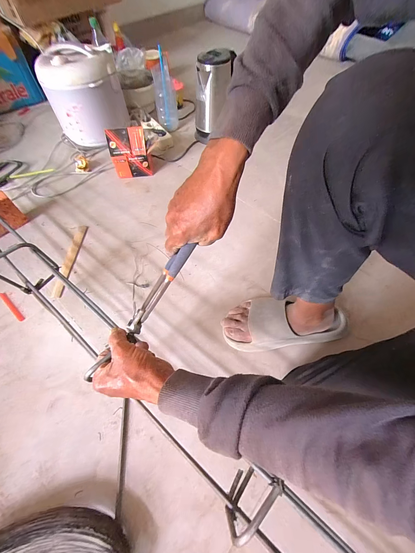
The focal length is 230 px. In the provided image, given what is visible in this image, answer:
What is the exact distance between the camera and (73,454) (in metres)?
0.418

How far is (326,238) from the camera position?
0.792 ft

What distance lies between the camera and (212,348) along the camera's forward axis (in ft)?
1.696

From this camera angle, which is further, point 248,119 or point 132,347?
point 132,347

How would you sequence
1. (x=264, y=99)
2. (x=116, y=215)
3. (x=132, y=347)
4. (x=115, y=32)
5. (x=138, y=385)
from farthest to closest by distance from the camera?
1. (x=115, y=32)
2. (x=116, y=215)
3. (x=132, y=347)
4. (x=138, y=385)
5. (x=264, y=99)

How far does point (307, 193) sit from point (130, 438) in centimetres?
50.3

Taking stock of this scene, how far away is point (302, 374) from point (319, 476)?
23.9 centimetres

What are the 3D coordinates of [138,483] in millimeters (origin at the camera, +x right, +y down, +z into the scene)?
(-120, 358, 395)

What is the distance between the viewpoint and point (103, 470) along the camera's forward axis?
1.325 feet

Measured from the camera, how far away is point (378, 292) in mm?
575

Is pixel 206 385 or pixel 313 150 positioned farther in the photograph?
pixel 206 385

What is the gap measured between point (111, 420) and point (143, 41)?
249.9 centimetres

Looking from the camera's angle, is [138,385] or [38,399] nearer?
[138,385]

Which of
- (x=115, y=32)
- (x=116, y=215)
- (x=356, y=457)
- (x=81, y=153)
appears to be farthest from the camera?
(x=115, y=32)

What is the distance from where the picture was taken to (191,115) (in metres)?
1.024

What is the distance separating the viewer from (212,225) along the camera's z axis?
27.5 cm

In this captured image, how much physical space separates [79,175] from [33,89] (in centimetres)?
62.1

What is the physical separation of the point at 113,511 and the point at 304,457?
14.87 inches

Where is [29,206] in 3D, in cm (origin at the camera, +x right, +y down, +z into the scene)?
(-57.3, -22.6, 73.5)

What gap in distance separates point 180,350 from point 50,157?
89.6 centimetres

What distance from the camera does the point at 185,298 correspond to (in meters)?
0.570

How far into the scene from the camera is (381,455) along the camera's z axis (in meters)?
0.161

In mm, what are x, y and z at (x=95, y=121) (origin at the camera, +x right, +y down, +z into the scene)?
(-399, -553, 817)
